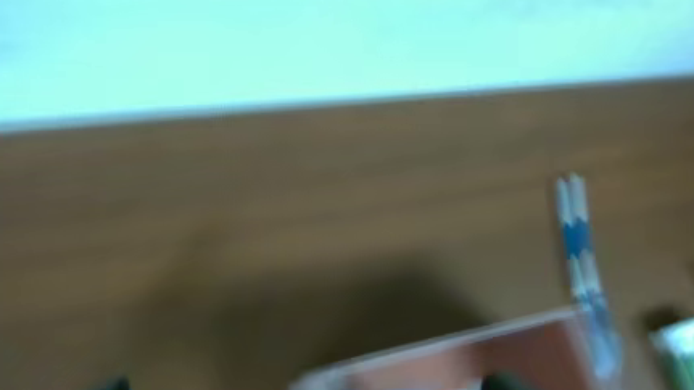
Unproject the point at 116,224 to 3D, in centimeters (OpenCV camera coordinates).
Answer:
(-18.0, 2.3, 39.6)

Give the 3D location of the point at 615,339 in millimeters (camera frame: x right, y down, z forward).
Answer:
(246, 133, 489)

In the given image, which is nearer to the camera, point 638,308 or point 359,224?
point 359,224

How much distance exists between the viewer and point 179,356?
371 millimetres

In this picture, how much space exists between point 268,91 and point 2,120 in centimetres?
21.0

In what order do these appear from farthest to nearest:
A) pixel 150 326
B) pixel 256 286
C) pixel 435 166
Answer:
pixel 435 166 → pixel 256 286 → pixel 150 326

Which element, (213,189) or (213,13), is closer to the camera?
(213,13)

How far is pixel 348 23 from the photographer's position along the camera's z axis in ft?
1.296

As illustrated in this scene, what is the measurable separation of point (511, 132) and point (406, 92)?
0.392ft

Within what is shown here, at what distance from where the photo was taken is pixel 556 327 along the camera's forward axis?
38.7 centimetres

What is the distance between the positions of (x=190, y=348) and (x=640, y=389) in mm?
395

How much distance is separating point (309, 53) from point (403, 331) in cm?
23.7

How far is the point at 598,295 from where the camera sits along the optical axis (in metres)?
0.501

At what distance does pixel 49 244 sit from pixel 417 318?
0.974 ft

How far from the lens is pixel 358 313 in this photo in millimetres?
425

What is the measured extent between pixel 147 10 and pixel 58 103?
0.400 feet

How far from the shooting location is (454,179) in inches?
19.99

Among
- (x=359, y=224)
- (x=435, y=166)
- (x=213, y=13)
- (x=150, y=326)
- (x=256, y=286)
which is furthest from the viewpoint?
(x=435, y=166)

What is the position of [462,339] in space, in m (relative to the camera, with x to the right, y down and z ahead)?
(0.078, 0.098, 0.355)

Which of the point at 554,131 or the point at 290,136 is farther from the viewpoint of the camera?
the point at 554,131

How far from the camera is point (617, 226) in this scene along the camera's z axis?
54.3cm

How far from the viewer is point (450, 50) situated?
47.1 cm

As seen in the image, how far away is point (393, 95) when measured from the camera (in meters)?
0.521
